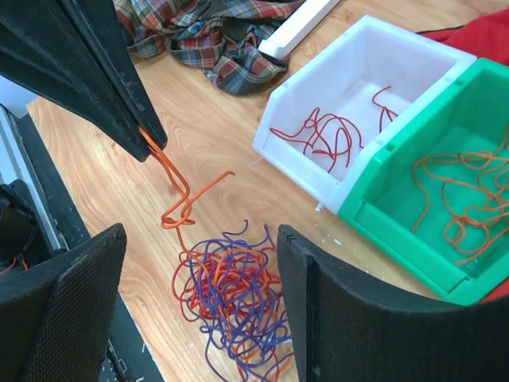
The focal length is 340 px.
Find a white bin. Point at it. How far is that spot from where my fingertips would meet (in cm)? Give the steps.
Where the fingertips would meet: at (201, 234), depth ≈ 14.9 cm
White bin: at (378, 57), depth ≈ 37.7 cm
Forward = object depth − fingertip depth = 37.7 − 14.9 = 22.8 cm
Right of the fingertips ≈ 18.8 cm
Down from the fingertips ≈ -16.5 cm
Distance = √(forward² + right² + down²) = √(22.8² + 18.8² + (-16.5)²) = 33.8 cm
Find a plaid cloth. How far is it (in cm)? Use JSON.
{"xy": [210, 32], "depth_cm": 48.1}
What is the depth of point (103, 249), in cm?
11.7
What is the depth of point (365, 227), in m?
0.30
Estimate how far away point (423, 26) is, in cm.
43.6
